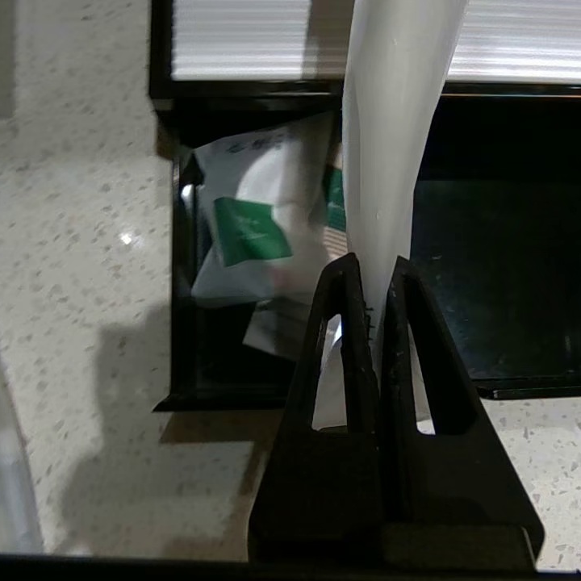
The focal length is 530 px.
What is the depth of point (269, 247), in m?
0.22
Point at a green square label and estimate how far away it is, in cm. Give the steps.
Location: (252, 239)
Edge pixels: (247, 201), (257, 259)
Apparent size = sqrt((257 - 247)^2 + (259 - 201)^2) = 59 px
Real size ≈ 2.5 cm
Depth = focal length * real size / apparent size = 530 * 2.5 / 59 = 22.5 cm
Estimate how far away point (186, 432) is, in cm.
24.2
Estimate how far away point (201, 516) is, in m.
0.24
